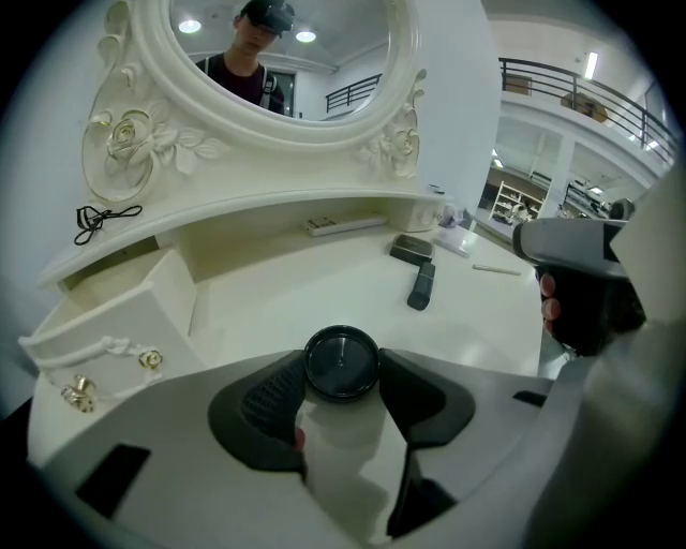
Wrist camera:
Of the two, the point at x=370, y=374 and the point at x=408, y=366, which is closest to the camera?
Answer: point at x=408, y=366
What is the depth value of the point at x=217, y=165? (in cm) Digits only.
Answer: 17.3
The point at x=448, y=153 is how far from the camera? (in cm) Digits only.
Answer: 47.8
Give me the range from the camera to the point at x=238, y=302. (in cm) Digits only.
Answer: 14.6
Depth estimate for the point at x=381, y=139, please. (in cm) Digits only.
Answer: 29.5
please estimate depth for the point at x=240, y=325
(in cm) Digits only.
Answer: 12.6
